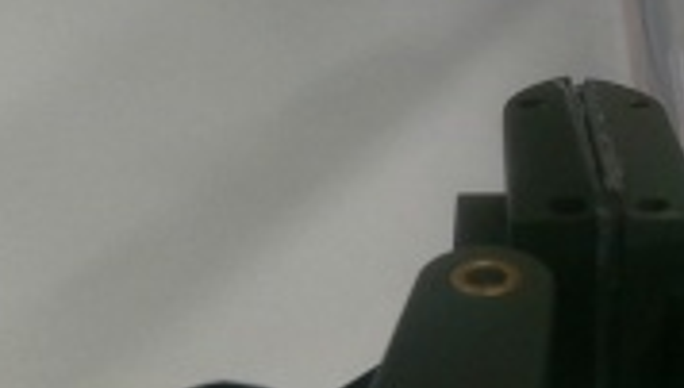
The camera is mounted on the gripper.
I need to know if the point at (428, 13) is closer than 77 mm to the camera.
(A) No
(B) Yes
A
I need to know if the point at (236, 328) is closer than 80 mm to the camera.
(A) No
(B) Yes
A
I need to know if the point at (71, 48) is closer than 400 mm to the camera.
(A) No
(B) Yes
B
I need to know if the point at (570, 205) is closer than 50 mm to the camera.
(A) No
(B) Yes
A
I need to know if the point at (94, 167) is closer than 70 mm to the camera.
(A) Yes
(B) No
B
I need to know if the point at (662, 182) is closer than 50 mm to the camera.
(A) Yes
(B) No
B
